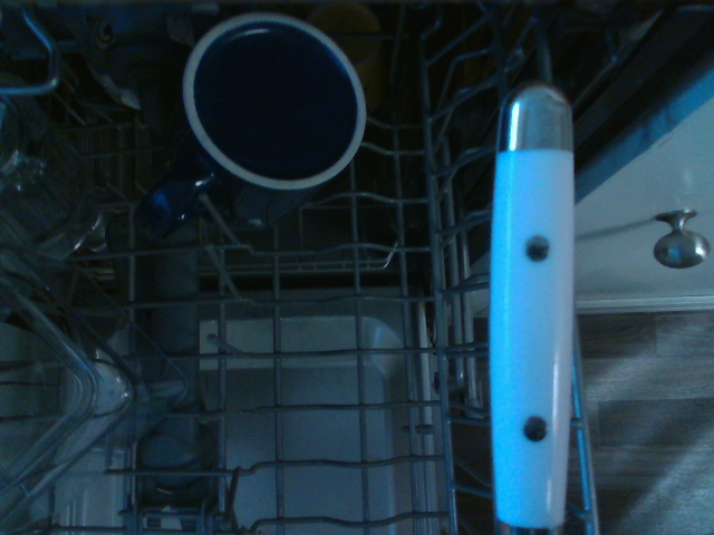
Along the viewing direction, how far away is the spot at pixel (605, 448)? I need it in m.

0.869 meters

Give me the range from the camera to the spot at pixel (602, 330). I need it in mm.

892 millimeters

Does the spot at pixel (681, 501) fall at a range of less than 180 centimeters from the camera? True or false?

true

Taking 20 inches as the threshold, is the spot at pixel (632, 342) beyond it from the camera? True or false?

true

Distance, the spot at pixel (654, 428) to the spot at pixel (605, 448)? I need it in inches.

2.7 inches

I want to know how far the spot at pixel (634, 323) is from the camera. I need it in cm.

89.4 centimeters

